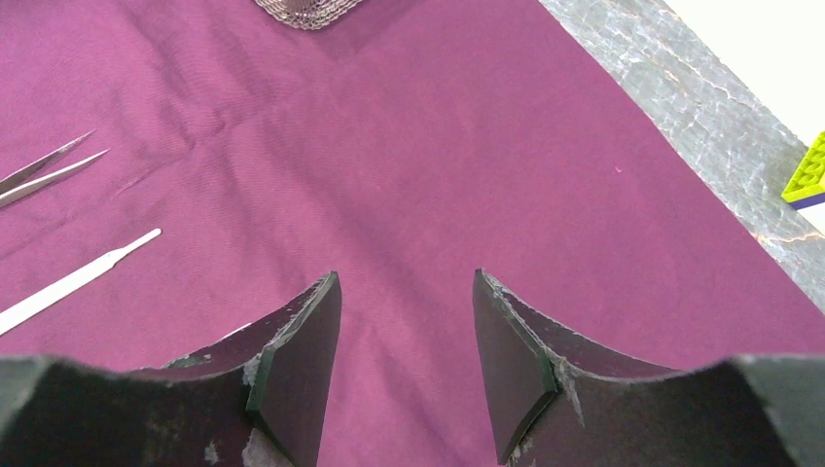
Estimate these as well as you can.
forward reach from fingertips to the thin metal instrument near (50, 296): 4.7 cm.
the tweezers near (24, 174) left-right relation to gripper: Left.
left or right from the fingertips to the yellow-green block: Right.
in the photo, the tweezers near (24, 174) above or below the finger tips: Above.
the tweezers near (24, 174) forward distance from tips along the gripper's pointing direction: 11.4 cm.
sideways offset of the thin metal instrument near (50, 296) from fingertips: 21.3 cm left.
